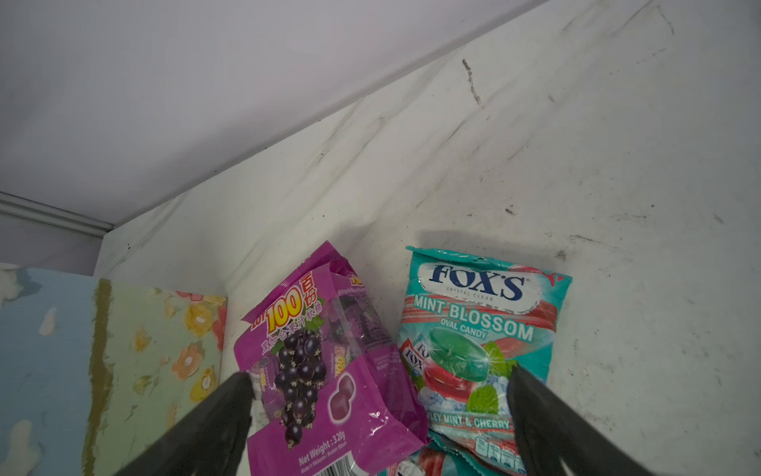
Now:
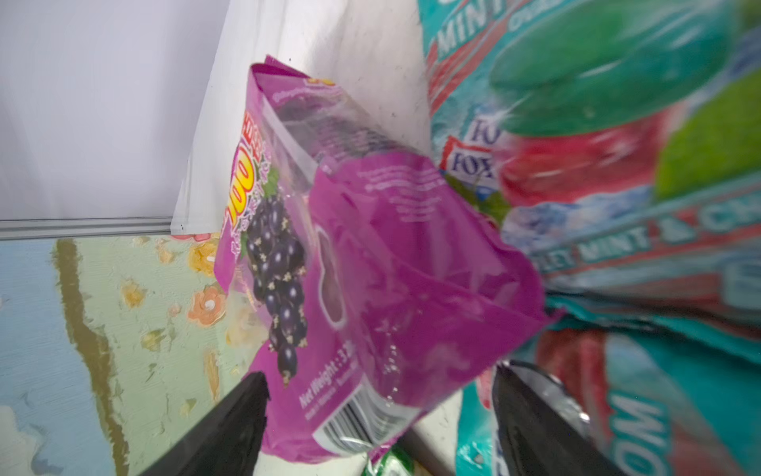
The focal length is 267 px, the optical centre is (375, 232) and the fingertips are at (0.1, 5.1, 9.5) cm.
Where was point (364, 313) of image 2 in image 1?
[362, 423]
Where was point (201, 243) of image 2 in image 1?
[194, 303]
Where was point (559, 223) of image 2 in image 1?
[439, 403]
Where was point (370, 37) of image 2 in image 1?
[380, 250]
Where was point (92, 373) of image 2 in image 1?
[93, 404]
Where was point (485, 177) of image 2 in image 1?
[418, 367]
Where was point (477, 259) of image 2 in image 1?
[406, 405]
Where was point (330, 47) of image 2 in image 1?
[355, 233]
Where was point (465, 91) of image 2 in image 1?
[420, 327]
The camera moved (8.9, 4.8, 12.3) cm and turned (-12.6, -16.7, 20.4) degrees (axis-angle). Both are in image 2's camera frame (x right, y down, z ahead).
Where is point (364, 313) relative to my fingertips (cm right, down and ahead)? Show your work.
Same point in image 1: (362, 423)
Lens distortion: small
Without the rotation = (362, 423) rotated by (12.6, 16.7, -20.4) degrees = (491, 334)
Parallax in x = 491 − 364 = 127 px
Pixels from centre = 491 − 375 = 116 px
Depth = (focal length × move right − pixels from centre × move ahead) / parallax = (267 × 8.9 − 116 × 12.3) / 127 = (2376.3 − 1426.8) / 127 = 949.5 / 127 = 7.5 cm
Right of the camera ≈ -0.3 cm
Down from the camera ≈ 2.1 cm
Offset = (right, down, depth) − fingertips = (-0.3, 2.1, 7.5) − (0.1, 5.1, 9.5) = (-0.4, -3.0, -2.0) cm
Between the fingers? no
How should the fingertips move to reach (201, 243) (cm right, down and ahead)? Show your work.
Same point in image 1: (194, 303)
Lens distortion: small
Without the rotation = (194, 303) rotated by (12.6, 16.7, -20.4) degrees = (315, 275)
Parallax in x = 315 − 201 = 114 px
Pixels from centre = 315 − 375 = -60 px
Depth = (focal length × move right − pixels from centre × move ahead) / parallax = (267 × 8.9 − (-60) × 12.3) / 114 = (2376.3 − (-738)) / 114 = 3114.3 / 114 = 27.3 cm
Right of the camera = (x − centre x) × depth / focal length = (201 − 375) × 27.3 / 267 = -17.8 cm
Down from the camera = (y − centre y) × depth / focal length = (243 − 232) × 27.3 / 267 = 1.1 cm
Offset = (right, down, depth) − fingertips = (-17.8, 1.1, 27.3) − (0.1, 5.1, 9.5) = (-17.9, -4.0, 17.8) cm
Between the fingers? no
